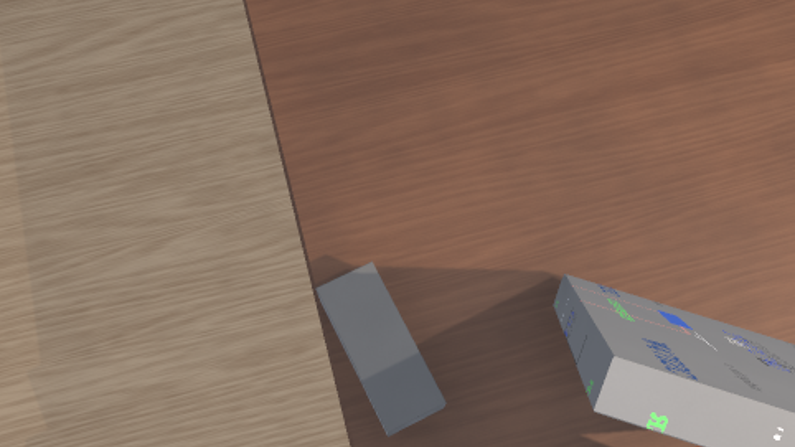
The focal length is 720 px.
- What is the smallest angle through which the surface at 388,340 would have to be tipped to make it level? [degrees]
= 0
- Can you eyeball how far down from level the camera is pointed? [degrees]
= 68
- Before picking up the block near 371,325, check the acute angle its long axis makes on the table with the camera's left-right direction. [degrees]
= 63
